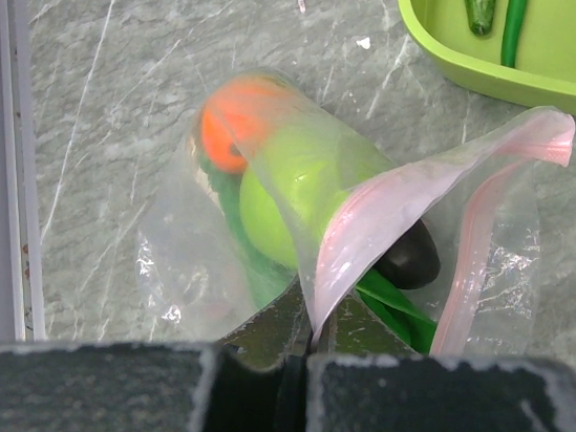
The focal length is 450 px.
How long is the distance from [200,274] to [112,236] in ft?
0.33

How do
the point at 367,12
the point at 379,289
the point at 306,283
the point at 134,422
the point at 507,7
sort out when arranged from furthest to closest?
1. the point at 367,12
2. the point at 507,7
3. the point at 379,289
4. the point at 306,283
5. the point at 134,422

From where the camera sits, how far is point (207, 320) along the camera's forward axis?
358mm

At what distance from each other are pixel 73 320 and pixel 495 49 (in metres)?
0.42

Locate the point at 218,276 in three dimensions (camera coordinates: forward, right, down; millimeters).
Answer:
(356, -51, 46)

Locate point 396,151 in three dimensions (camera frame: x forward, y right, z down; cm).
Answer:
(35.4, 8.7, -5.2)

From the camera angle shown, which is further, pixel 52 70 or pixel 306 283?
pixel 52 70

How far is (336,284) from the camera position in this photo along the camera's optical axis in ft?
0.35

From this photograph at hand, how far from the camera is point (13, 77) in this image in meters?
0.51

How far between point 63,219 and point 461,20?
0.39m

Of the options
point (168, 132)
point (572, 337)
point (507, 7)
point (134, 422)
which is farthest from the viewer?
point (168, 132)

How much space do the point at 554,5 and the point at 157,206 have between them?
1.194ft

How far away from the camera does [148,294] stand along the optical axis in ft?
1.28

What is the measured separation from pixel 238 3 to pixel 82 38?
162 mm

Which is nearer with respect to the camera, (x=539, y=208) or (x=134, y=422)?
(x=134, y=422)

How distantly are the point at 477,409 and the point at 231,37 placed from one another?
1.420ft

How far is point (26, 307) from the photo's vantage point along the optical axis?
0.44 meters

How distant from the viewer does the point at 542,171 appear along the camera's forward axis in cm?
31.8

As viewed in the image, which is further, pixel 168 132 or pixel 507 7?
pixel 168 132

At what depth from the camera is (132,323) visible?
392 mm

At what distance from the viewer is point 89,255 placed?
41.7 centimetres

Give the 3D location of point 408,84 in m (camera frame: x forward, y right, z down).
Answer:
(0.363, 0.100, -0.108)

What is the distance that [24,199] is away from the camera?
18.31 inches
